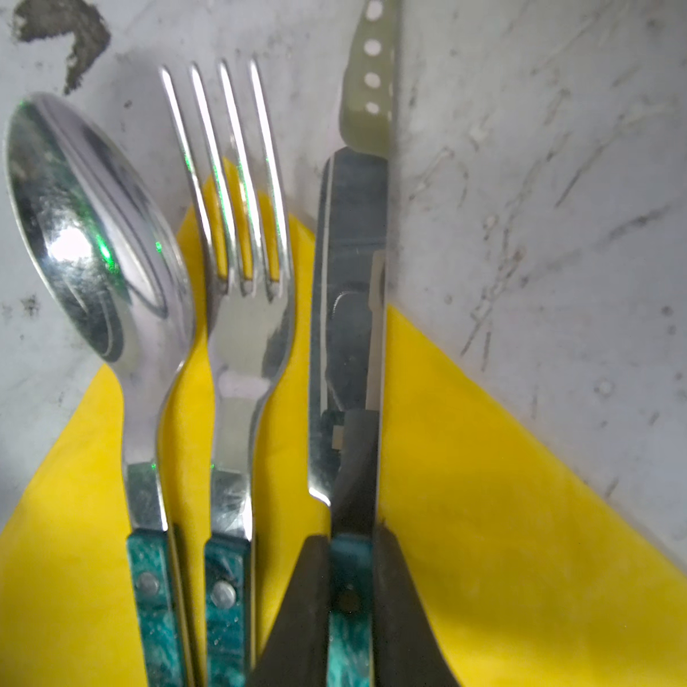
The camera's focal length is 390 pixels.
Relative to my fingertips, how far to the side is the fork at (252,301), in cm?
From here, 2.2 cm to the left.
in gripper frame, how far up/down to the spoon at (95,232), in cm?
It's 6.8 cm up in the gripper's frame.
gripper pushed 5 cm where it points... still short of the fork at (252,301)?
no
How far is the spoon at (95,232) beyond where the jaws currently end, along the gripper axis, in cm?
The spoon at (95,232): 2.2 cm.
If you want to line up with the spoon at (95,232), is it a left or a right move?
From what I can see, left.
